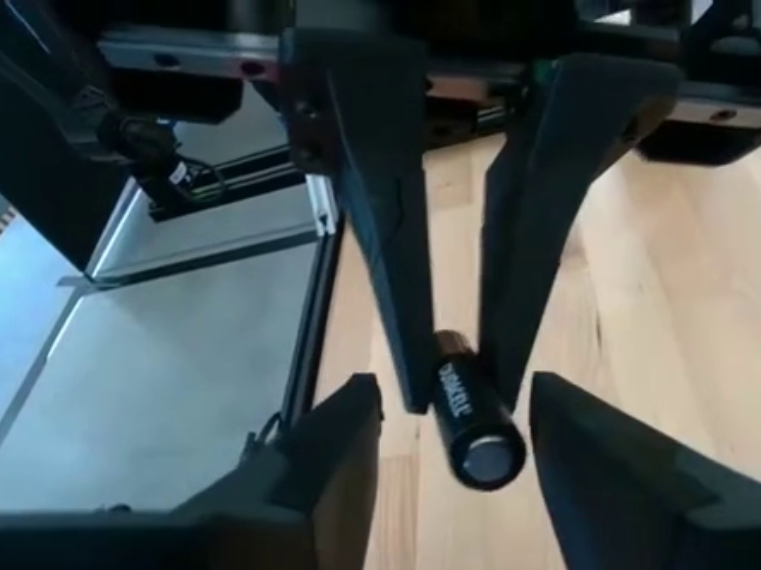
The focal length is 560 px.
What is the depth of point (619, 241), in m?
0.46
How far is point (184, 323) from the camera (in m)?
1.98
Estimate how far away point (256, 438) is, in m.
0.42
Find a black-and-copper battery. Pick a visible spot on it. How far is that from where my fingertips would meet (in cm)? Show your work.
Where the fingertips would meet: at (459, 403), depth ≈ 10.9 cm
Black-and-copper battery: at (481, 436), depth ≈ 9.6 cm
Ahead = object depth - fingertip depth = 9.6 - 10.9 = -1.3 cm
Right of the fingertips ≈ 0.3 cm
Down from the fingertips ≈ 0.4 cm
Distance = √(ahead² + right² + down²) = √((-1.3)² + 0.3² + 0.4²) = 1.4 cm
